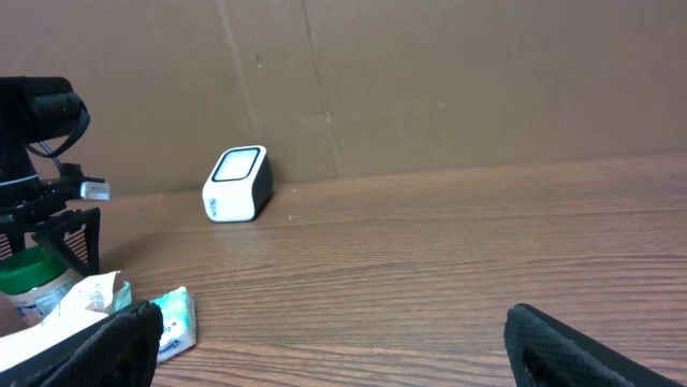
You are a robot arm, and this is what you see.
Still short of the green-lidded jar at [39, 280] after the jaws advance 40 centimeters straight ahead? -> No
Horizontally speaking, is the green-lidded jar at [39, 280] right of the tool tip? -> No
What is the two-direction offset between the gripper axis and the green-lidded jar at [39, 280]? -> Left 32.7 centimeters and down 17.0 centimeters
